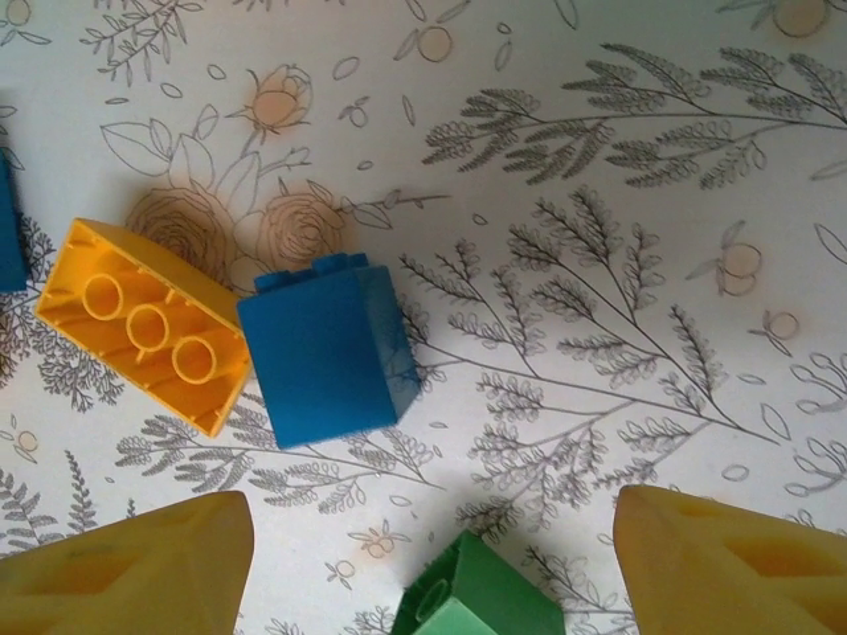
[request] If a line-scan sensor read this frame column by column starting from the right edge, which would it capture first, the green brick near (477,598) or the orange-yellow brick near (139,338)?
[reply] the green brick
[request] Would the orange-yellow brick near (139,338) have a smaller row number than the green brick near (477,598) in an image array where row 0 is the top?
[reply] yes
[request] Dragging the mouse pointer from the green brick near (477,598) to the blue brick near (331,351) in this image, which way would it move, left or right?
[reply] left
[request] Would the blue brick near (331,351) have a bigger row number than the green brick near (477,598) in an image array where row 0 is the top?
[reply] no
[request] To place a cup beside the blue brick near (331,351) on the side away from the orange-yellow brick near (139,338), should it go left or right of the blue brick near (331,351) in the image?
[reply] right
